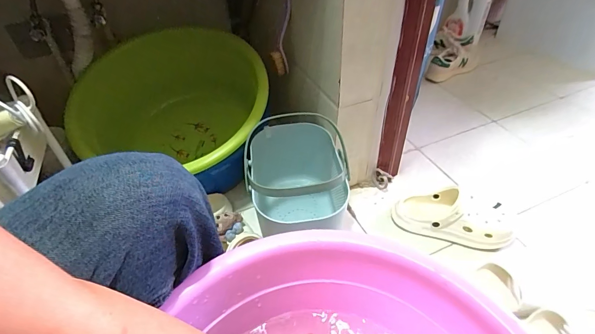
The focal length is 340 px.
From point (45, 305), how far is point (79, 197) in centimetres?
12.7

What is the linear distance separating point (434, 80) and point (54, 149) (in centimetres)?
120.1

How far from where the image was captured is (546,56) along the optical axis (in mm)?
1331

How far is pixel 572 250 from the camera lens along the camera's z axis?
81.1 centimetres

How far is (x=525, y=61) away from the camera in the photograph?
4.389ft

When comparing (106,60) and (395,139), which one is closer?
(395,139)

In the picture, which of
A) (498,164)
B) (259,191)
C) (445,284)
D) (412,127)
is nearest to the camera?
(445,284)

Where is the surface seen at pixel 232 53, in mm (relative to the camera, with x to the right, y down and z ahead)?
(-169, -292, 871)

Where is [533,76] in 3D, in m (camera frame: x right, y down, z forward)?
(0.905, -0.348, 1.292)

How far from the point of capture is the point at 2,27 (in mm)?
900

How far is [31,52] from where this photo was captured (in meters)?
0.940

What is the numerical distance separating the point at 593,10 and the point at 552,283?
3.658 ft

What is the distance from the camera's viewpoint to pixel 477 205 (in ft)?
2.452

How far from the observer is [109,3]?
1.130 m

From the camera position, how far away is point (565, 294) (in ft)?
2.498

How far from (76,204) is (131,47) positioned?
0.829 meters

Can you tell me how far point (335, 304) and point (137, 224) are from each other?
0.887ft

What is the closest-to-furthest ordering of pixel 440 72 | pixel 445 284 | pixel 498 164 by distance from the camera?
pixel 445 284
pixel 498 164
pixel 440 72

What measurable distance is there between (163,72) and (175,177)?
2.458ft

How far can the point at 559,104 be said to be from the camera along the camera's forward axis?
1.125m

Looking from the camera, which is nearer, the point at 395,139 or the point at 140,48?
the point at 395,139

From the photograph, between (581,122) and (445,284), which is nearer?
(445,284)

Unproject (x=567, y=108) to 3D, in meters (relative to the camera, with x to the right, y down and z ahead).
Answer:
(0.886, -0.190, 1.106)
